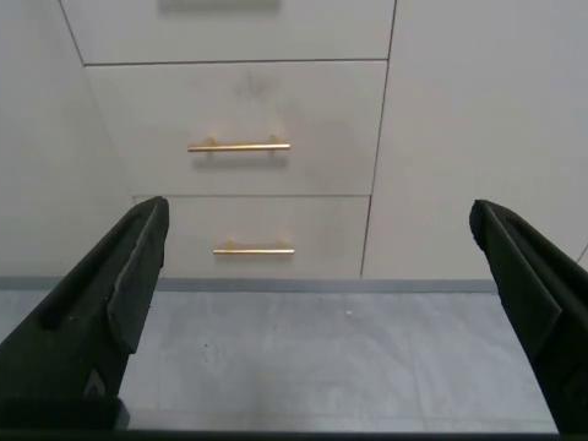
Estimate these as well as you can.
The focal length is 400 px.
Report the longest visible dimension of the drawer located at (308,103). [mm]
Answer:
Approximately 401 mm.
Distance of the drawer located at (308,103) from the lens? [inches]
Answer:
Estimated at 22.4 in.
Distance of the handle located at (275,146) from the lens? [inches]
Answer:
I'd say 23.8 in.
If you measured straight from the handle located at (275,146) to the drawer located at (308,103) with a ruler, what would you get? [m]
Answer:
0.081 m or so.
